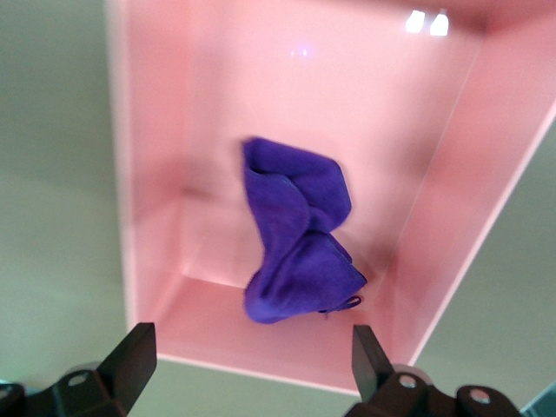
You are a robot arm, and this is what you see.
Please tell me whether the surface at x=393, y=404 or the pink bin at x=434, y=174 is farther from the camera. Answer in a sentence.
Between the surface at x=393, y=404 and the pink bin at x=434, y=174, the more distant from the lens is the pink bin at x=434, y=174.

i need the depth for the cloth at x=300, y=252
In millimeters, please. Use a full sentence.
The distance between the camera and the cloth at x=300, y=252 comes out to 306 millimetres.

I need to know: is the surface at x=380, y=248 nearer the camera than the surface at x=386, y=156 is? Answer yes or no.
no

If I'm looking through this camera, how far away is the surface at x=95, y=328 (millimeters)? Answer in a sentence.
In this image, the depth of the surface at x=95, y=328 is roughly 436 millimetres.

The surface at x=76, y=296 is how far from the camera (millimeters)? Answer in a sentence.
The surface at x=76, y=296 lies at roughly 411 millimetres from the camera.

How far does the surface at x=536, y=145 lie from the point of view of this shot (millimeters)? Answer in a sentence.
From the look of it, the surface at x=536, y=145 is 185 millimetres from the camera.

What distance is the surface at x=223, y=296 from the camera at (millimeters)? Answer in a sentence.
The range from the camera to the surface at x=223, y=296 is 369 millimetres.

